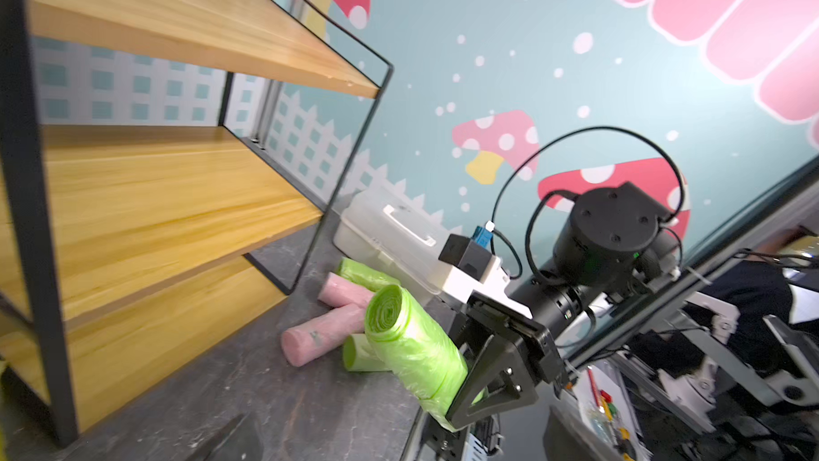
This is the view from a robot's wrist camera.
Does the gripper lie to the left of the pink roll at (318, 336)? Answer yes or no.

no

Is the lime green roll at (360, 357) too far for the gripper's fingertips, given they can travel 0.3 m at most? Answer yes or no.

yes

